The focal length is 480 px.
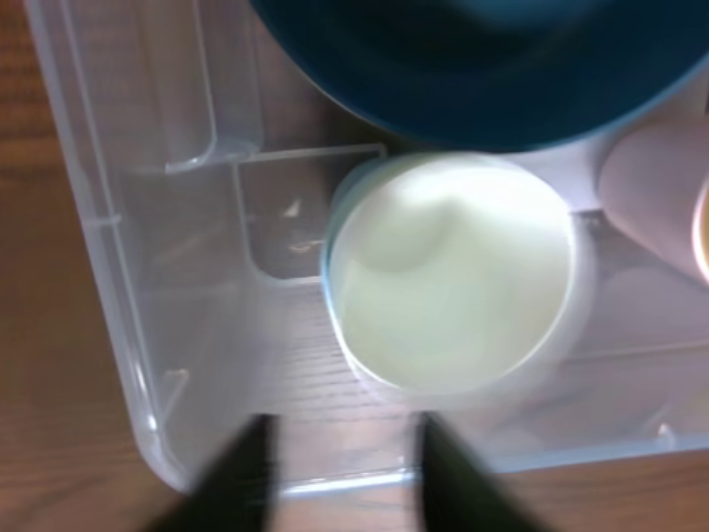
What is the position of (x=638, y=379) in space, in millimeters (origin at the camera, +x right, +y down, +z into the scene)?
(177, 70, 305)

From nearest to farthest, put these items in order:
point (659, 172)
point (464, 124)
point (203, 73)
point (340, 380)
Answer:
point (464, 124) → point (659, 172) → point (203, 73) → point (340, 380)

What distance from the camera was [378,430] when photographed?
29.8cm

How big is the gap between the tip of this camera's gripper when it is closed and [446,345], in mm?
69

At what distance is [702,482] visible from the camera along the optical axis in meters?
0.339

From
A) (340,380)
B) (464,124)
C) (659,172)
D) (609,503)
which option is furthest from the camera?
(609,503)

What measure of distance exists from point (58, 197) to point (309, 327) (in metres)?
0.146

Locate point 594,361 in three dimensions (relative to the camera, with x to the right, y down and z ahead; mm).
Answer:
(145, 58, 297)

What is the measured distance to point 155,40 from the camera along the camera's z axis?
0.215 meters

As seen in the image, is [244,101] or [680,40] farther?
[244,101]

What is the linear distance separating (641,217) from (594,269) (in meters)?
0.068

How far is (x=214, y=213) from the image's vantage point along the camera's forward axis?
24.4 centimetres

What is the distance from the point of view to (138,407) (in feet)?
0.408

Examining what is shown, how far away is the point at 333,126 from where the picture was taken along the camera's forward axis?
23.4 cm

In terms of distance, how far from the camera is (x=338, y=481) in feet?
0.465

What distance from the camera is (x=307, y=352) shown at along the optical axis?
10.81 inches

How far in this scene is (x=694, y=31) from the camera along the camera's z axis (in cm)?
15.1

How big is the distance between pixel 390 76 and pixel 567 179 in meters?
0.115

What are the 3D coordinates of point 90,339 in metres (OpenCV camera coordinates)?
(-0.147, 0.041, 0.259)

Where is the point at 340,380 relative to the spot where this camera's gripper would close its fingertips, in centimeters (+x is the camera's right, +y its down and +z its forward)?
(-0.4, 3.4, 18.9)

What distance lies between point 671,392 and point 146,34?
36.3 centimetres

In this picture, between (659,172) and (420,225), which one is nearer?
(420,225)

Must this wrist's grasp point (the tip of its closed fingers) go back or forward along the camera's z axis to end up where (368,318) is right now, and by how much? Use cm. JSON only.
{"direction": "forward", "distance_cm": 5.5}

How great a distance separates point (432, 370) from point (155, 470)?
0.087 metres

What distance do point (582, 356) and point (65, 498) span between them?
333mm

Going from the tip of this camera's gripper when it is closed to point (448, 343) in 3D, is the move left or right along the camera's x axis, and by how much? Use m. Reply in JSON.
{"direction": "right", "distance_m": 0.035}

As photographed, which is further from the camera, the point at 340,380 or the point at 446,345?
the point at 340,380
